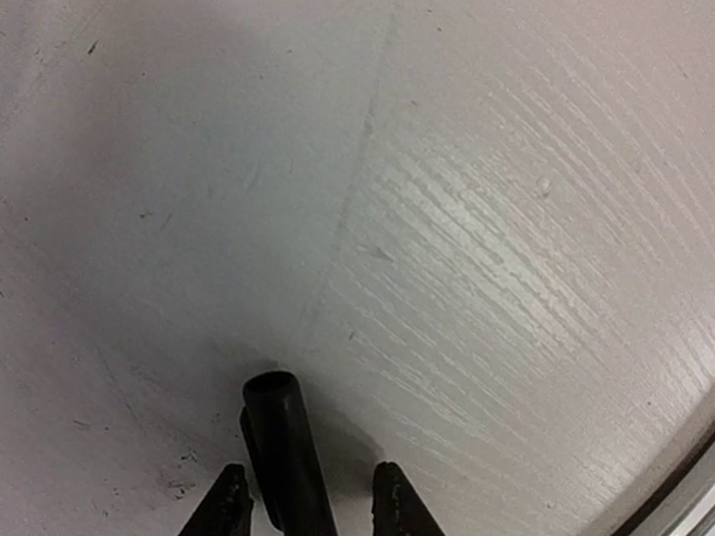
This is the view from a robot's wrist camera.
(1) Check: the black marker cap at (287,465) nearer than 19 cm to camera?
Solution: yep
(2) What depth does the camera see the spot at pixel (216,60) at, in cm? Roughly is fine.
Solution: About 8 cm.
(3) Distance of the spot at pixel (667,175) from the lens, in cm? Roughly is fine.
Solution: That's 9 cm.
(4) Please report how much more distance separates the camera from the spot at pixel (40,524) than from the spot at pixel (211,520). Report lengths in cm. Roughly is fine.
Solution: It's 3 cm farther away.
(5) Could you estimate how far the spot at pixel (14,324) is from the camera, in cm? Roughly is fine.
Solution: Roughly 8 cm from the viewpoint.
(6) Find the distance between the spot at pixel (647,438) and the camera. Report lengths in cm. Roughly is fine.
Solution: Looks like 10 cm.
